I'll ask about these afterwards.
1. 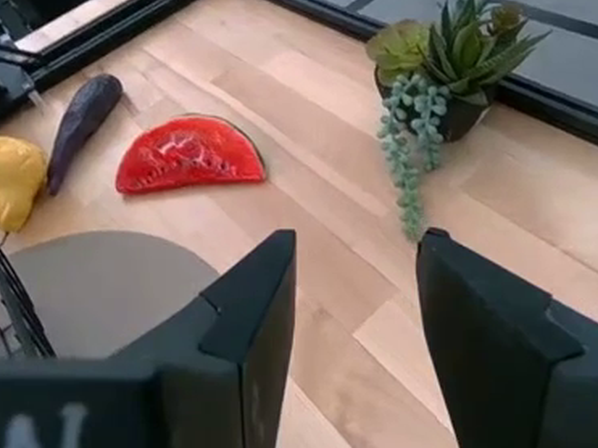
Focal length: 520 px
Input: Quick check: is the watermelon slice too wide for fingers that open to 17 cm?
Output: no
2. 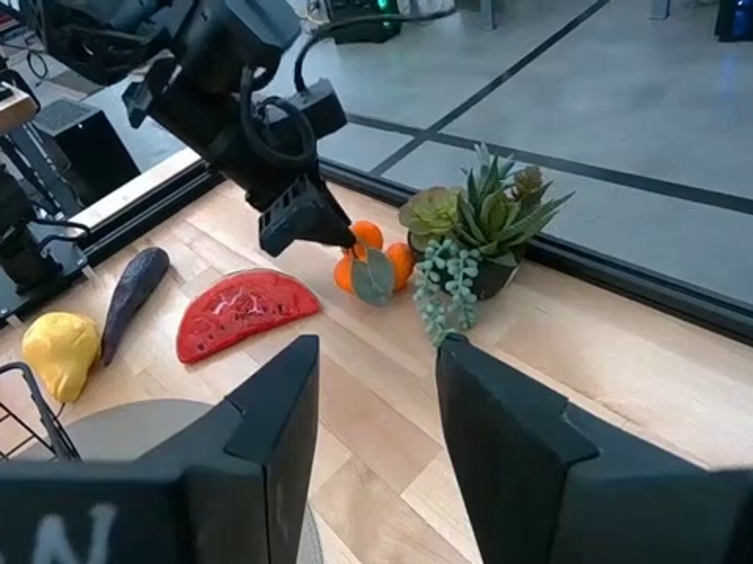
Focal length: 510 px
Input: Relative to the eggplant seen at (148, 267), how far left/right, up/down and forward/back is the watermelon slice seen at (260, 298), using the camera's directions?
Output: 15.5 cm right; 3.5 cm down; 11.3 cm back
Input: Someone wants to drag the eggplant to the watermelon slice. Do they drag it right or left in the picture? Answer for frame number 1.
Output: right
